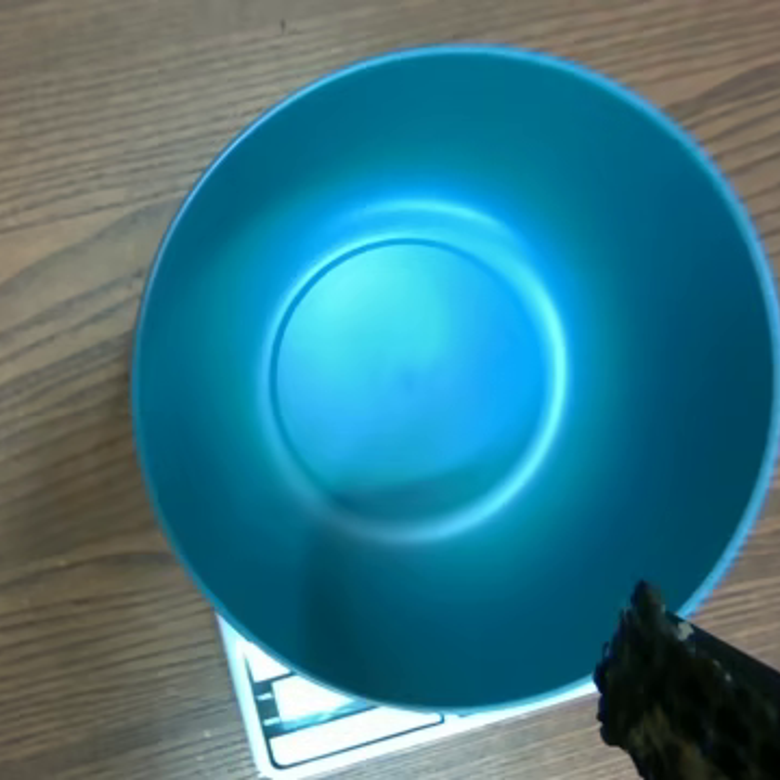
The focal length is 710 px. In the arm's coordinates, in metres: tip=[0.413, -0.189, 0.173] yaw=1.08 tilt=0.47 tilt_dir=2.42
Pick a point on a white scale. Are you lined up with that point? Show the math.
White scale: at (319, 729)
Spot straight below the gripper: (250, 501)
Gap right in the picture ≈ 0.028 m
Gap up in the picture ≈ -0.094 m
Picture right, in the arm's axes = (cos(yaw), sin(yaw)) = (cos(1.08), sin(1.08)) = (0.471, 0.882)
Picture up, in the arm's axes = (-sin(yaw), cos(yaw)) = (-0.882, 0.471)
Move = gap right × picture right + gap up × picture up = 0.028 × (0.471, 0.882) + (-0.094) × (-0.882, 0.471) = (0.096, -0.020) m
Target = tip + move = (0.413, -0.189) + (0.096, -0.020) = (0.509, -0.209) m
Length of the move = √(0.096² + (-0.020)²) = 0.098 m
Lined up (within 0.02 m)? 0.098 ≥ 0.02, so no
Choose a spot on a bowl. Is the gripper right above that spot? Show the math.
Bowl: at (458, 349)
Spot straight below the gripper: (250, 501)
Gap right in the picture ≈ 0.071 m
Gap up in the picture ≈ 0.048 m
Picture right, in the arm's axes = (cos(yaw), sin(yaw)) = (cos(1.08), sin(1.08)) = (0.471, 0.882)
Picture up, in the arm's axes = (-sin(yaw), cos(yaw)) = (-0.882, 0.471)
Move = gap right × picture right + gap up × picture up = 0.071 × (0.471, 0.882) + 0.048 × (-0.882, 0.471) = (-0.009, 0.085) m
Target = tip + move = (0.413, -0.189) + (-0.009, 0.085) = (0.404, -0.104) m
Length of the move = √((-0.009)² + 0.085²) = 0.085 m
Lined up (within 0.02 m)? 0.085 ≥ 0.02, so no
